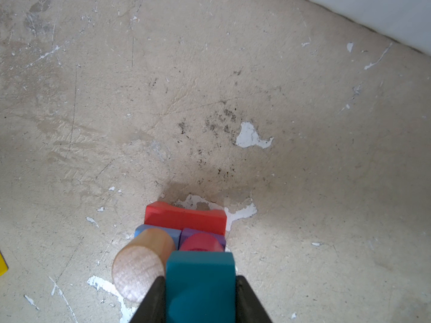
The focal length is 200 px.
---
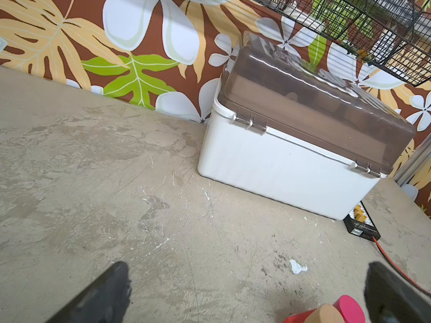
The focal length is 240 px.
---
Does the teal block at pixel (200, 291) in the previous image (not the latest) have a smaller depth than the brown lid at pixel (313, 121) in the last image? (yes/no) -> yes
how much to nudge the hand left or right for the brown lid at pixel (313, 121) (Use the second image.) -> right 10.7 cm
